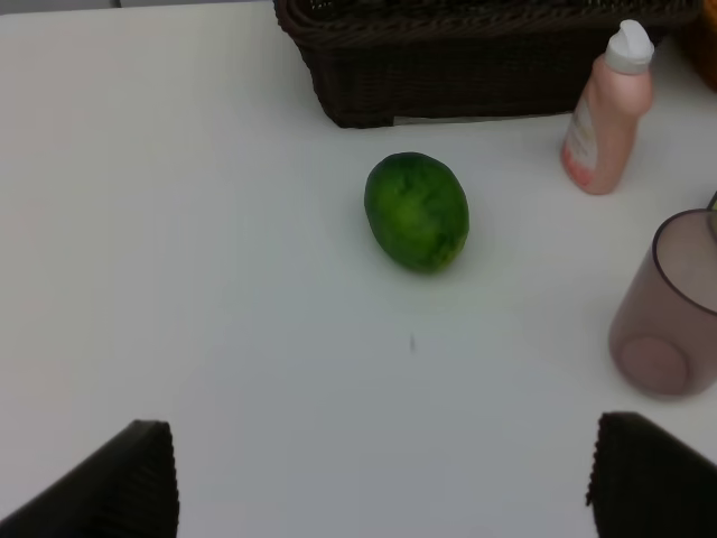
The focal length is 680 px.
The distance from the camera to the green fruit is 42.0 cm.
Pointing the fingers straight at the dark basket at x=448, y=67 calls for a shift of 5.9 cm to the right and 2.0 cm up.
The camera sees the pink bottle at a depth of 44.5 cm.
For the fingertips to be even with the cup, the arm must advance 19.8 cm.
Projected onto the approach axis, the distance from the fingertips to the dark basket comes to 40.0 cm.
Relative to the gripper, the cup is on the right.
The arm's lateral step to align the jaws with the pink bottle is 15.7 cm to the right.
